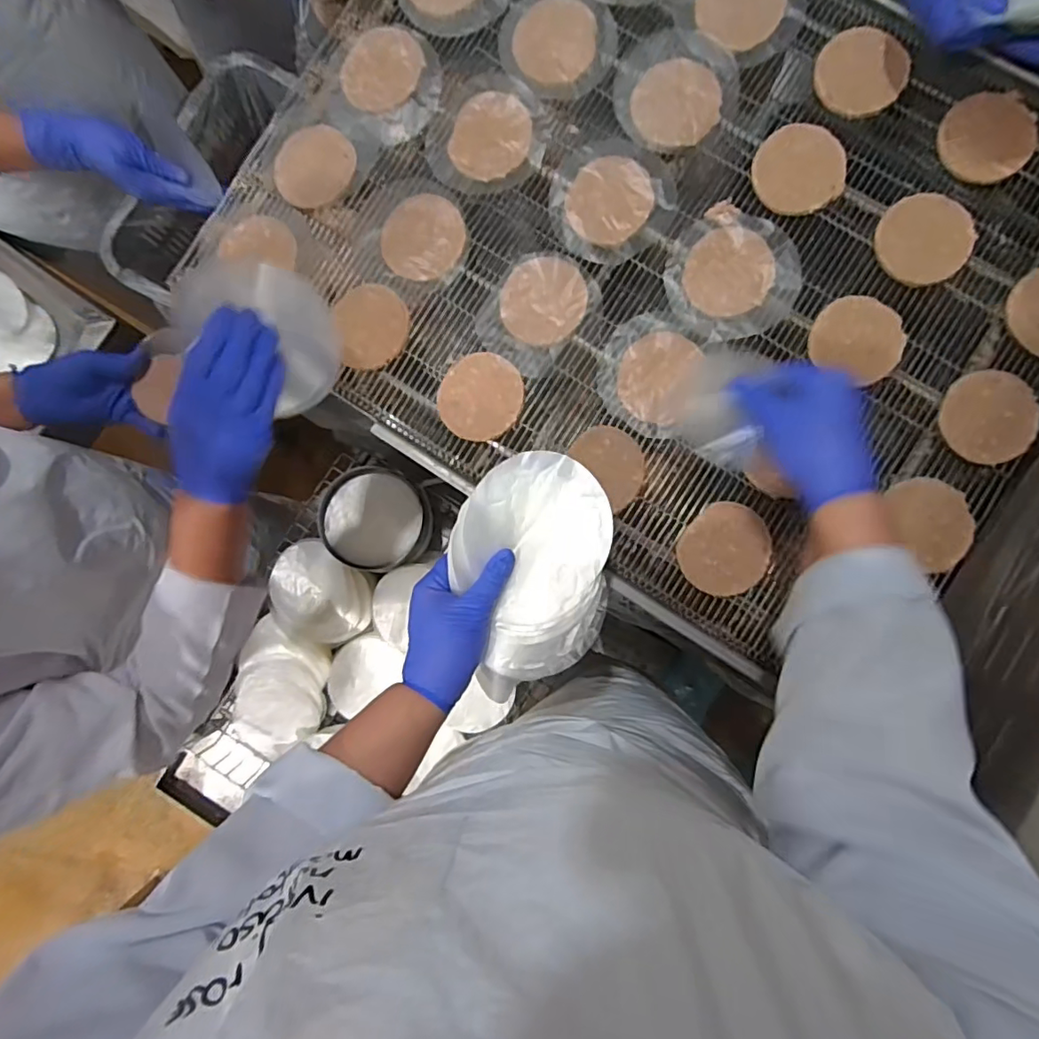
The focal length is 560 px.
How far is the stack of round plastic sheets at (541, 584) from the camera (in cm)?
43.5
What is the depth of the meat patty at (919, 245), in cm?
52.4
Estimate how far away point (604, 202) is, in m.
0.543
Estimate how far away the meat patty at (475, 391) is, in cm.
54.0
